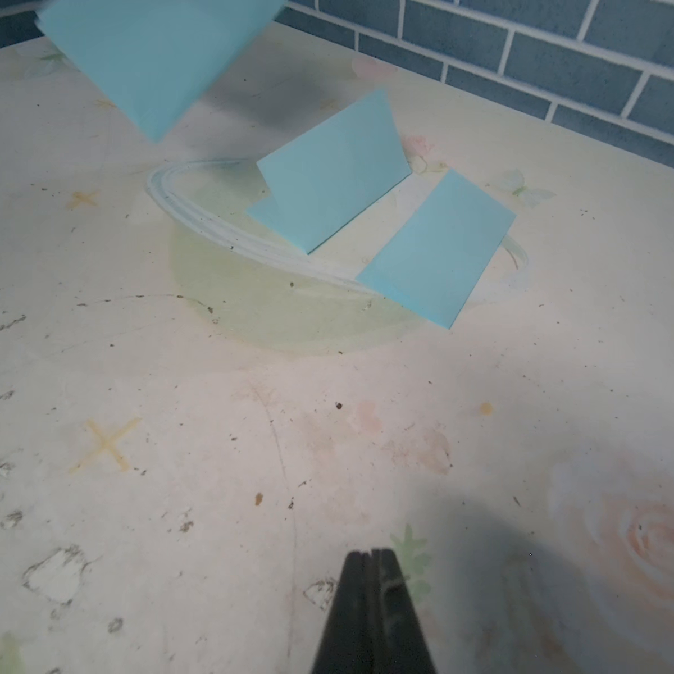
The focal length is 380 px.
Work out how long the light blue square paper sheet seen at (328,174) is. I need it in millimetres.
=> about 122 mm
